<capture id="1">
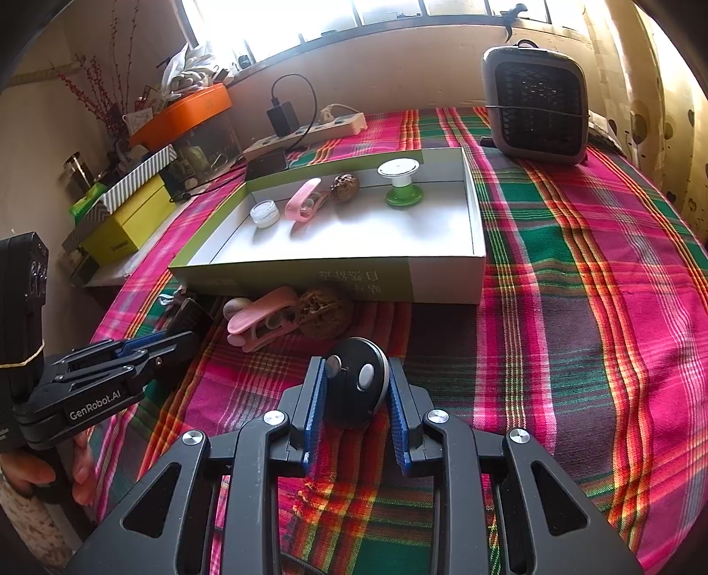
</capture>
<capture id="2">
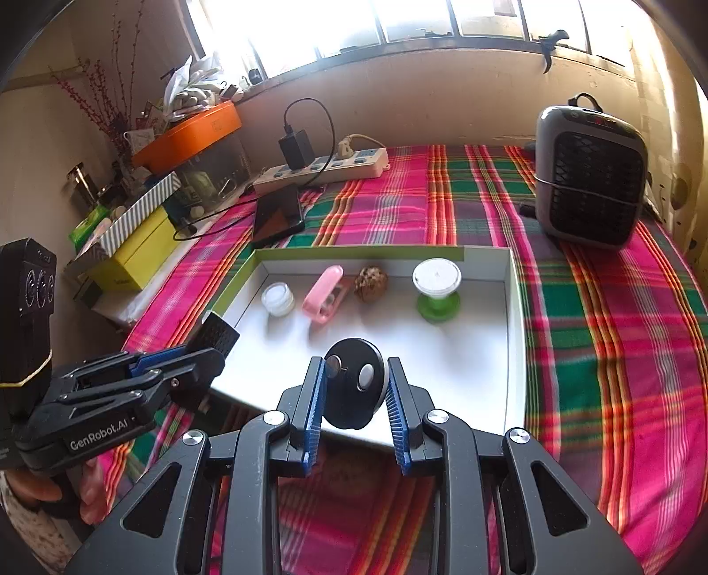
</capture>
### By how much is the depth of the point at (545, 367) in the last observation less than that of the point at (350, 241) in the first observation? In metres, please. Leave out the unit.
0.059

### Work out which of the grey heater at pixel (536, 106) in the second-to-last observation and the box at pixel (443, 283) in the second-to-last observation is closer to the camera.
box

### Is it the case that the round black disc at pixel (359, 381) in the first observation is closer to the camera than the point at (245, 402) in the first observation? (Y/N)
Y.

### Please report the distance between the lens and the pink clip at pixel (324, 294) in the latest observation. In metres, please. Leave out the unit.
0.212

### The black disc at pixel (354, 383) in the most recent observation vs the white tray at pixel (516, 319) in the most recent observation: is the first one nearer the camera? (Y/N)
Y.

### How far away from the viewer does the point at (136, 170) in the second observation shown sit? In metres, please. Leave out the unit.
0.442

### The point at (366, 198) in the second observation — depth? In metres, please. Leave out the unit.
0.340

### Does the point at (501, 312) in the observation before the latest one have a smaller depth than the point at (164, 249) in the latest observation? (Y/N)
Y.

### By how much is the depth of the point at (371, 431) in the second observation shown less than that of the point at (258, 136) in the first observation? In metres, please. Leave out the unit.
0.437

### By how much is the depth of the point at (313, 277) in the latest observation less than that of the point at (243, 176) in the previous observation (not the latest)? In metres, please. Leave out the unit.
0.164

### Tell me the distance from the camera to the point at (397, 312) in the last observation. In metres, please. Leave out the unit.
0.209

